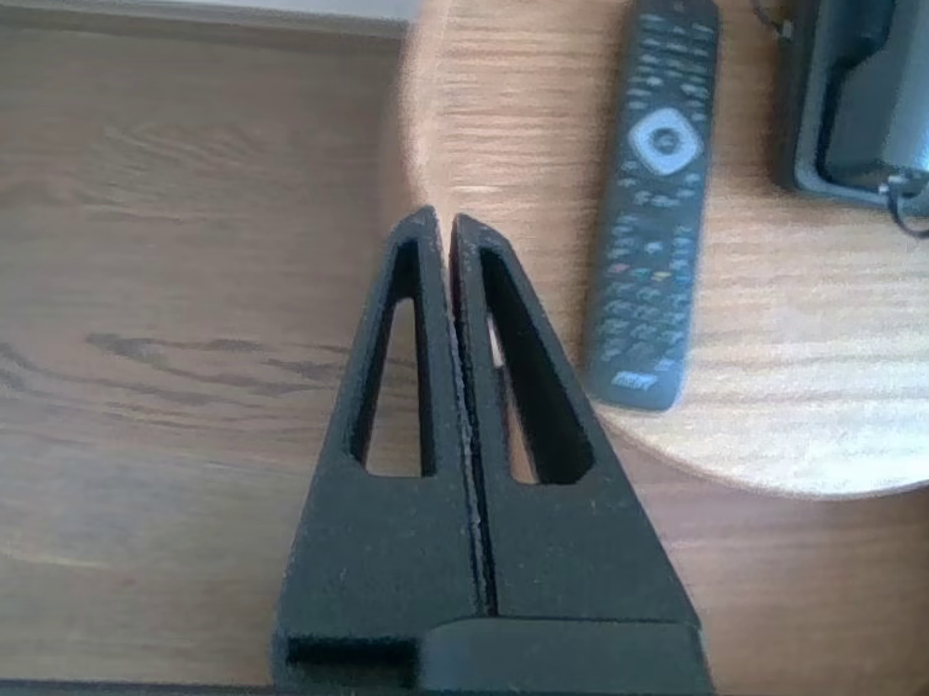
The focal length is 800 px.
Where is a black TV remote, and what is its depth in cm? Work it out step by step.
Location: (654, 198)
Edges: (605, 193), (704, 205)
Size in pixels = √((704 - 605)² + (205 - 193)²) = 100 px
True size ≈ 5.0 cm
Depth = focal length · true size / size in pixels = 800 · 5.0 / 100 = 40.0 cm
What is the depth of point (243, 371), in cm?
101.2
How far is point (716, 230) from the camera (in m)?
0.411
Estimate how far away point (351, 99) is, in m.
1.079
